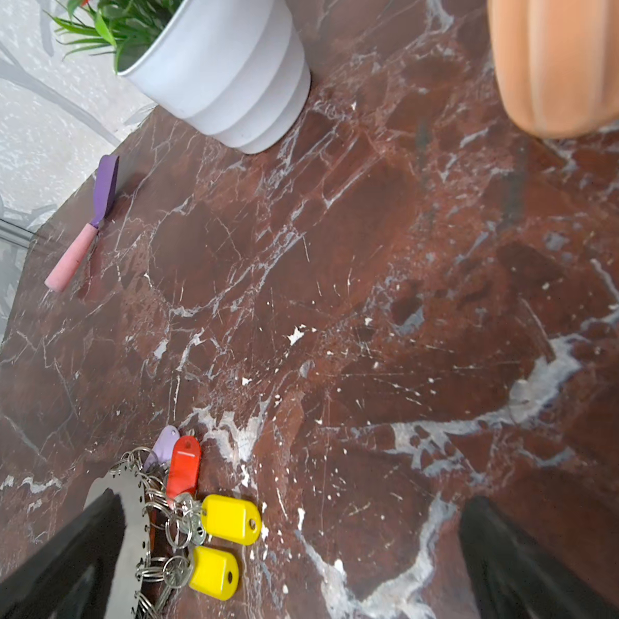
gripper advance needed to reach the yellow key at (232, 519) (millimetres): 77
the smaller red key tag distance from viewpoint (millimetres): 251
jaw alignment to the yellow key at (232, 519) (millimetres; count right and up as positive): [-31, -116]
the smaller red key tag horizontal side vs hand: left
